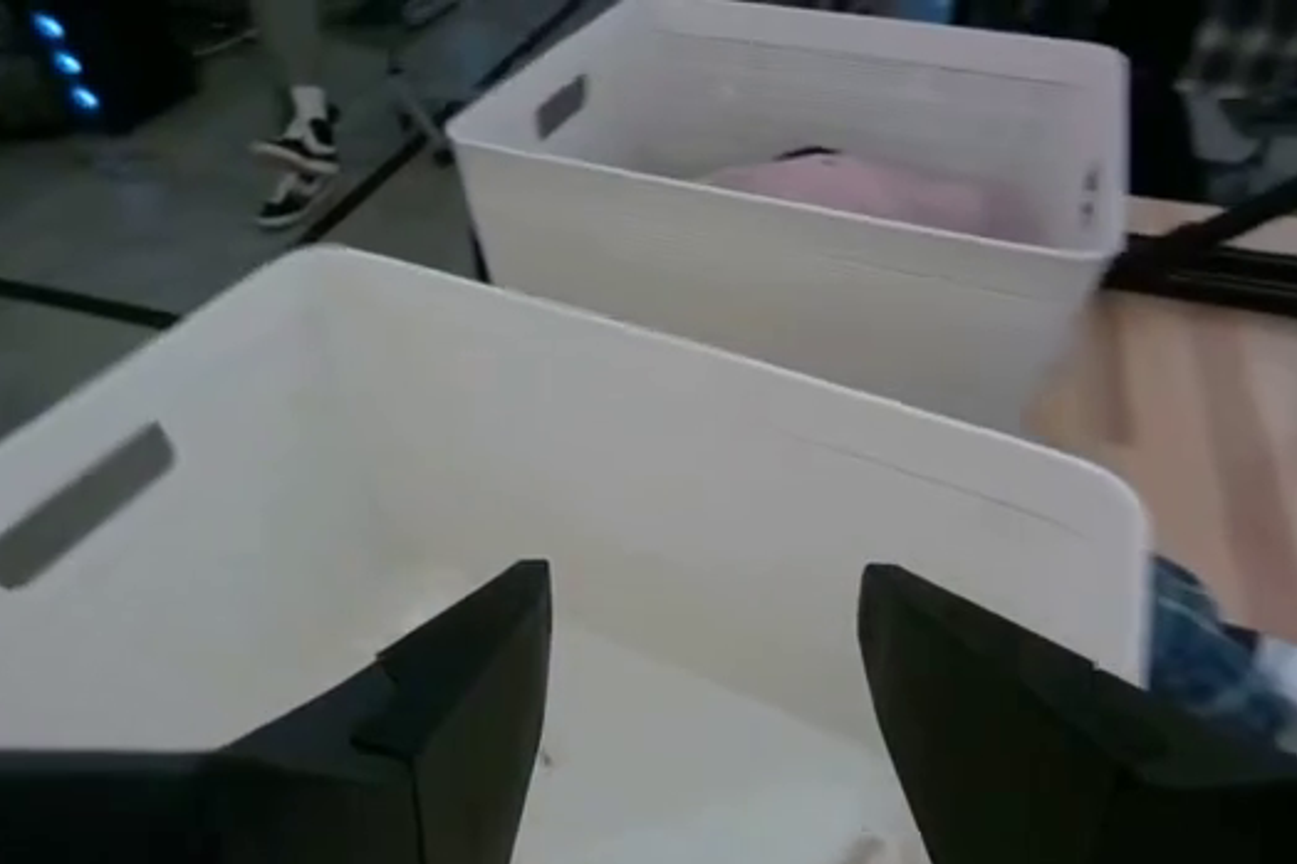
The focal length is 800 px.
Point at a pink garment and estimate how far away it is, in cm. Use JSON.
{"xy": [830, 181], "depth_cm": 52.7}
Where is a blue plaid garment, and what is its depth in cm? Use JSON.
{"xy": [1209, 679], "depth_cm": 38.3}
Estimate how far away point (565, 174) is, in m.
0.443
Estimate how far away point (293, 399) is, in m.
0.396
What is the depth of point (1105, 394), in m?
0.590
